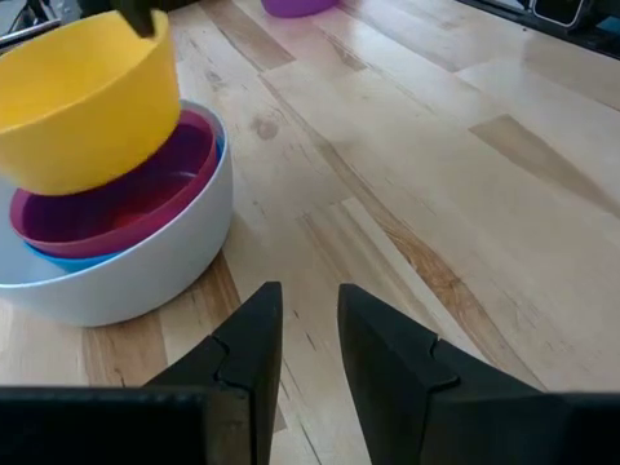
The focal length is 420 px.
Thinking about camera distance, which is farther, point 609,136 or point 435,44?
point 435,44

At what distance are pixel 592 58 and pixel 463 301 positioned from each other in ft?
0.826

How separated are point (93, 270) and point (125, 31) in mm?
152

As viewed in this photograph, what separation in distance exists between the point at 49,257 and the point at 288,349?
5.00 inches

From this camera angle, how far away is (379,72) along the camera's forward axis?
1.225 ft

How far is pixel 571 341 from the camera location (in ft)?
0.607

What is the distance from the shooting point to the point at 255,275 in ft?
0.765

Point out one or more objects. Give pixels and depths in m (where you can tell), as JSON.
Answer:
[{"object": "red-pink bowl", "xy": [162, 182]}, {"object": "blue bowl", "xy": [71, 264]}, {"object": "white bowl", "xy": [136, 264], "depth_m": 0.181}, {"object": "yellow bowl", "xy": [66, 96]}]

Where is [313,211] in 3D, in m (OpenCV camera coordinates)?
(0.001, -0.013, 0.263)

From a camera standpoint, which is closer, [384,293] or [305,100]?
[384,293]

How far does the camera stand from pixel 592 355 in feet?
0.590

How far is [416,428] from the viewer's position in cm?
6.4

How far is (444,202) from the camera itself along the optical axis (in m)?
0.252

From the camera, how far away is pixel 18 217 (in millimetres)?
212

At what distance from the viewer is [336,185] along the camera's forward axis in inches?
10.89

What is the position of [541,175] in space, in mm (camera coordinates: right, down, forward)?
(135, -34, 257)

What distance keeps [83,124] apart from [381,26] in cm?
36.7

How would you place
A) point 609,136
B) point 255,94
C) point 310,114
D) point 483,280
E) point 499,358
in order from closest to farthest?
point 499,358 → point 483,280 → point 609,136 → point 310,114 → point 255,94
